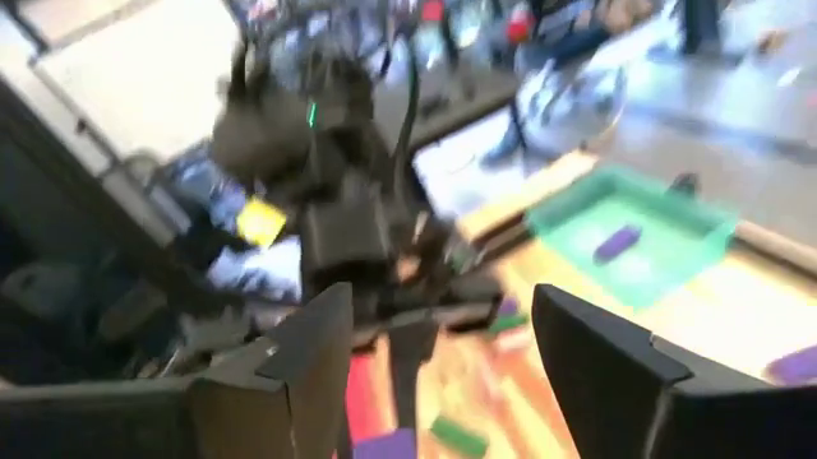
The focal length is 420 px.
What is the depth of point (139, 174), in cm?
245.7
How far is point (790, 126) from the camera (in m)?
2.07
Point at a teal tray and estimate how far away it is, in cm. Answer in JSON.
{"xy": [614, 198], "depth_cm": 75.7}
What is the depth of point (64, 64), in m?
2.55
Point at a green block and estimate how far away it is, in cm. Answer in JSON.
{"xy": [455, 437], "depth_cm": 52.8}
